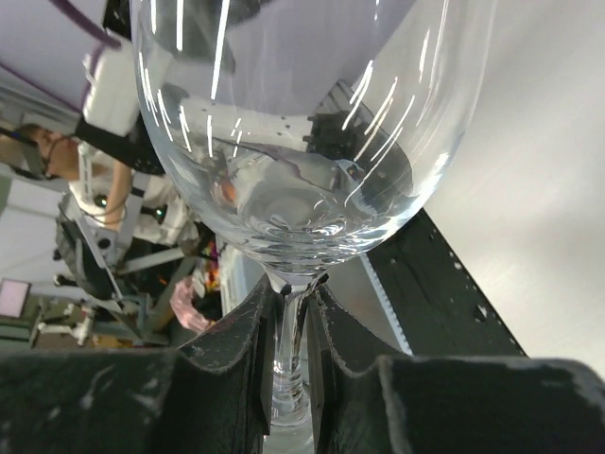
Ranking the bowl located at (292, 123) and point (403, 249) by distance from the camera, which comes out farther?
point (403, 249)
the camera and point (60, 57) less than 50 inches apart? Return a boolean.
true
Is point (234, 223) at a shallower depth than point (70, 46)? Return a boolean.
true
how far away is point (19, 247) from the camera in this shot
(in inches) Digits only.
127.0
